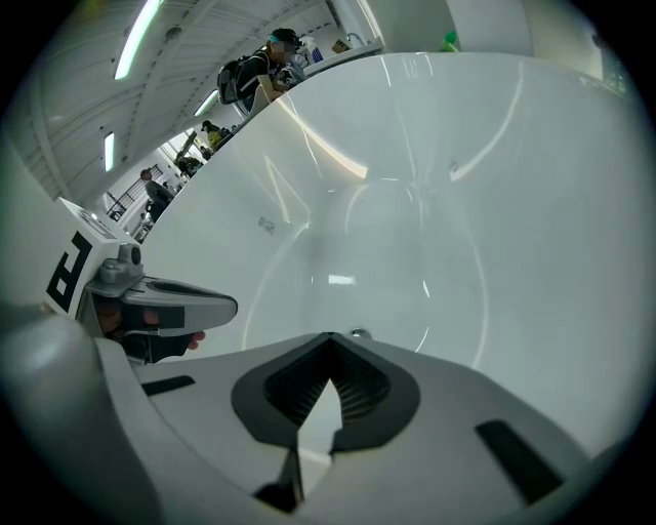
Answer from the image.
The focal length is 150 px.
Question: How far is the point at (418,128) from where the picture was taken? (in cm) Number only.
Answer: 34.1

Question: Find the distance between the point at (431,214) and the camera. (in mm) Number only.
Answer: 382

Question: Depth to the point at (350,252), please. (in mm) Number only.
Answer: 498

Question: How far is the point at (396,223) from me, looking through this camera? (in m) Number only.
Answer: 0.480

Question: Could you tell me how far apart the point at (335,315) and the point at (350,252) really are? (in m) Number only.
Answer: 0.203

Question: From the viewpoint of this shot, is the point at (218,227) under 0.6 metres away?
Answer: yes

